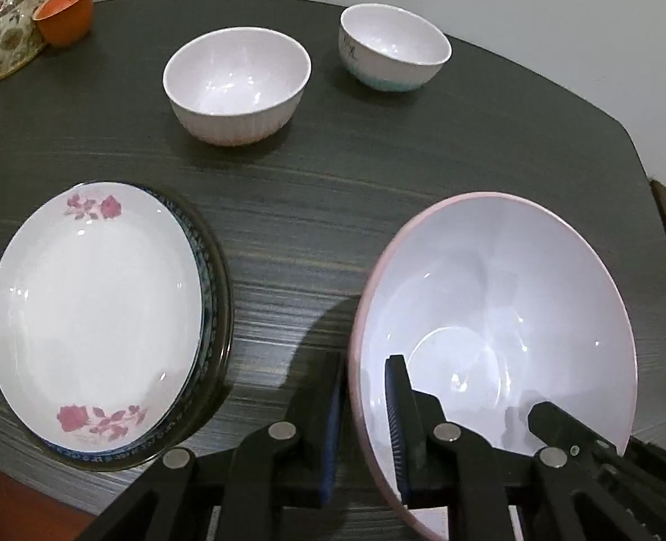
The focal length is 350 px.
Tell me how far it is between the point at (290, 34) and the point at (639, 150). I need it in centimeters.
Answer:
Approx. 67.7 cm.
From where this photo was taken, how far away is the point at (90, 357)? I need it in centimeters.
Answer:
Approx. 17.2 cm.
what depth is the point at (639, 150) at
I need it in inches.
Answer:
Approx. 18.2 in.
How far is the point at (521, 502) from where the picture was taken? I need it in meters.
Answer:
Approx. 0.060 m.
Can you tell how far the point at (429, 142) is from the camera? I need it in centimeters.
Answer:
Approx. 29.0 cm.
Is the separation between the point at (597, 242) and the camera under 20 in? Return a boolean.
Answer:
True
